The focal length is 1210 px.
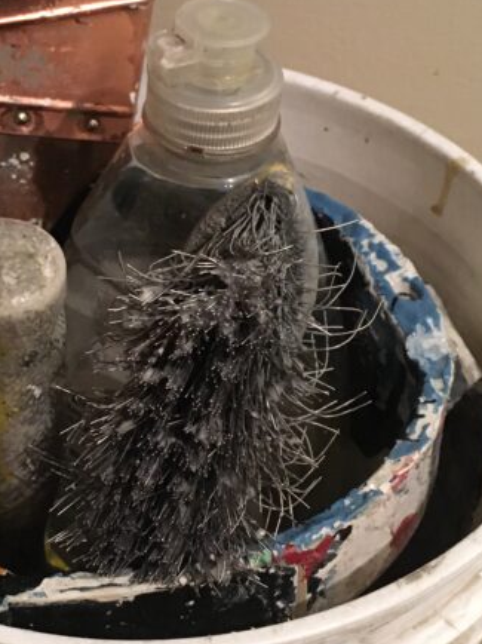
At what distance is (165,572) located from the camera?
1.14 feet

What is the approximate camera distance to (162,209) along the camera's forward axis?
406 mm

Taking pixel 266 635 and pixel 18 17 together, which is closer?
pixel 266 635

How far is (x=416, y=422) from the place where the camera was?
0.40 m

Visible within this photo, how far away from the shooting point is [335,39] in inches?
20.6

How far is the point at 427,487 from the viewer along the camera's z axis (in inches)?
16.4

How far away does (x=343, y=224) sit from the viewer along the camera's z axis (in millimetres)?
454

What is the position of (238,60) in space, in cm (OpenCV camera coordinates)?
(0, -8, 38)

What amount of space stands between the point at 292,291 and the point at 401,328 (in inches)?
3.5

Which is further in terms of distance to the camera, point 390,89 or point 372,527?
point 390,89

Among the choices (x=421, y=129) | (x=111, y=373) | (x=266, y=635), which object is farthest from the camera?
(x=421, y=129)

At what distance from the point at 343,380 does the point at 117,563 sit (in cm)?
13

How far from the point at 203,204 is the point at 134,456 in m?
0.10

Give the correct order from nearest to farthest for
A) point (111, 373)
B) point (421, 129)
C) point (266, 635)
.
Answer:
point (266, 635), point (111, 373), point (421, 129)

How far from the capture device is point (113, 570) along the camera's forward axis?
353 mm

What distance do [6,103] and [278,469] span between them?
6.2 inches

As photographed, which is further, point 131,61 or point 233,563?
point 131,61

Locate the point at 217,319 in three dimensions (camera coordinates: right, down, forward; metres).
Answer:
(-0.01, 0.00, 0.32)

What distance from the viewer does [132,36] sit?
16.3 inches

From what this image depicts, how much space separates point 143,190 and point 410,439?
0.12 meters

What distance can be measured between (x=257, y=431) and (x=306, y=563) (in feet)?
0.15

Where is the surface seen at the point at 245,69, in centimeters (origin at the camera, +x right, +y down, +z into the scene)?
(0, -8, 38)

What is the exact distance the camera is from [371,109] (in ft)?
1.61
